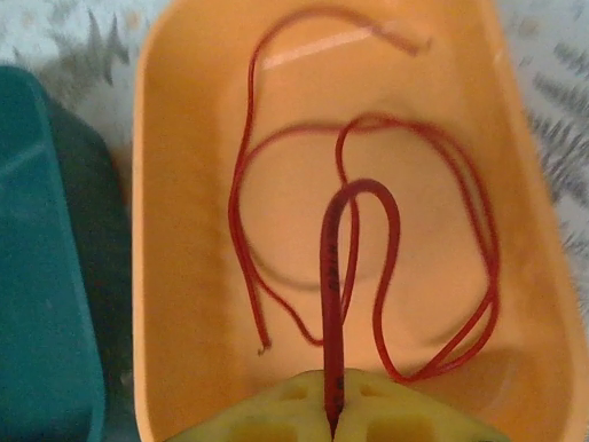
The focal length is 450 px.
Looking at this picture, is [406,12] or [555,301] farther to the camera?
[406,12]

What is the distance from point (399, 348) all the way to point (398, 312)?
0.055 ft

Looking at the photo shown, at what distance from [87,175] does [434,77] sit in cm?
19.5

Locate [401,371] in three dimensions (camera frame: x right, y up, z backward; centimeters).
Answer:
(4.9, -7.0, -20.3)

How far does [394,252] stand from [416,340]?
4.3 cm

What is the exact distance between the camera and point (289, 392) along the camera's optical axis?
3.16 inches

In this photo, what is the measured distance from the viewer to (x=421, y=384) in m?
0.198

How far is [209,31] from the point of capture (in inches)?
9.24

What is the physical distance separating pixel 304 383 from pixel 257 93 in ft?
0.704

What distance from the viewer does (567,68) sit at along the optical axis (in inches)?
8.39

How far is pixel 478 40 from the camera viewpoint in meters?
0.177

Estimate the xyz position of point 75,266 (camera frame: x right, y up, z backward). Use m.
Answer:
(-0.097, -0.020, -0.205)

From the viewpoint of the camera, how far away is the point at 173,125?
23.2 centimetres

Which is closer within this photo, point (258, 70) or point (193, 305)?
point (193, 305)

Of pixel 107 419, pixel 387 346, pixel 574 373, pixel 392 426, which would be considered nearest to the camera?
pixel 392 426

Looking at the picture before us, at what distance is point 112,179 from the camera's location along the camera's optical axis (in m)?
0.284

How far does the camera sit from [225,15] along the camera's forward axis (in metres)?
0.232

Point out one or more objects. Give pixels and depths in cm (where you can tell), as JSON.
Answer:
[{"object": "orange plastic tray", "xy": [529, 328], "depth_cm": 17.6}, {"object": "thin red wire", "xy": [331, 293]}]
